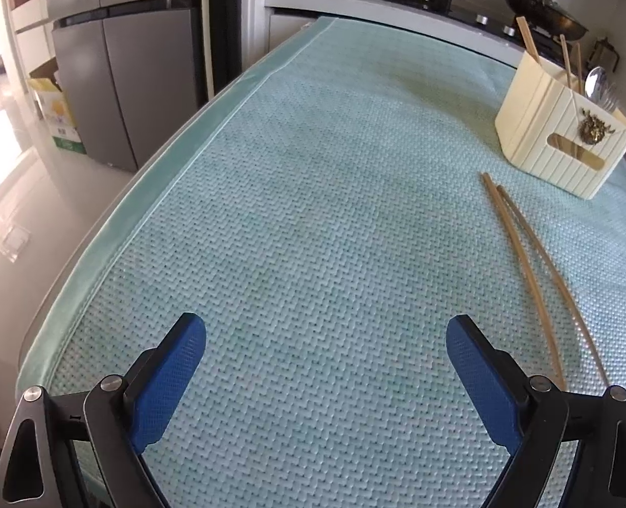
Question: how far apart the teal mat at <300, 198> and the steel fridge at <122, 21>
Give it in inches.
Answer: 39.2 inches

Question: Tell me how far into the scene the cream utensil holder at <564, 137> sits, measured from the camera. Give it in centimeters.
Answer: 25.3 centimeters

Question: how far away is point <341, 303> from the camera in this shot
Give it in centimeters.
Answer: 20.3 centimeters

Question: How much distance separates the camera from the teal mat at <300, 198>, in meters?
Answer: 0.254 meters

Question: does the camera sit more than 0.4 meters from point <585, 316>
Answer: no

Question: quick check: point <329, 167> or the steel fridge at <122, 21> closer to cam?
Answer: point <329, 167>

